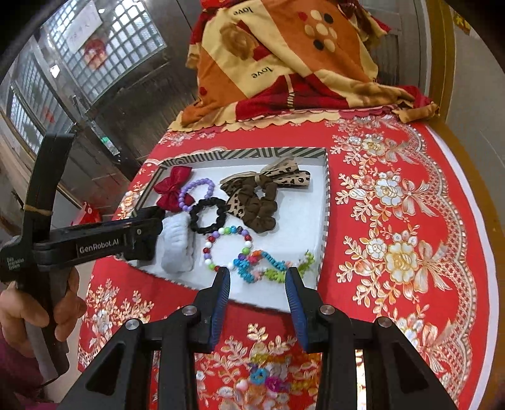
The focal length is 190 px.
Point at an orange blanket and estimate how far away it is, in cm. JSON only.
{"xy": [262, 57], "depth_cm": 38.5}
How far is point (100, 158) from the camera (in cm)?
92.8
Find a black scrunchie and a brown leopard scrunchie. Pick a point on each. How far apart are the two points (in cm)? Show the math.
Black scrunchie: pixel (213, 201), depth ≈ 29.6 cm
Brown leopard scrunchie: pixel (258, 211), depth ≈ 25.4 cm
Offset across the image ≈ 7.2 cm
Depth offset = 29.6 - 25.4 = 4.2 cm
Total distance = √(offset across the image² + depth offset²) = √(7.2² + 4.2²) = 8.3 cm
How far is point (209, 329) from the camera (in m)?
0.07
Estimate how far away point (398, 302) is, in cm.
16.2
